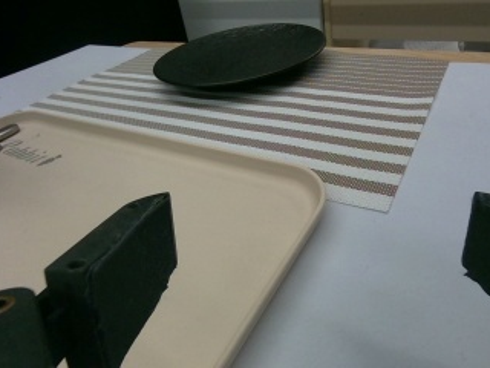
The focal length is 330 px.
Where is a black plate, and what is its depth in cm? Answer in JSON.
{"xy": [239, 51], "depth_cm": 43.2}
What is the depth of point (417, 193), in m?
0.205
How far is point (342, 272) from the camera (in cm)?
16.7
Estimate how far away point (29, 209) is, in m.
0.236
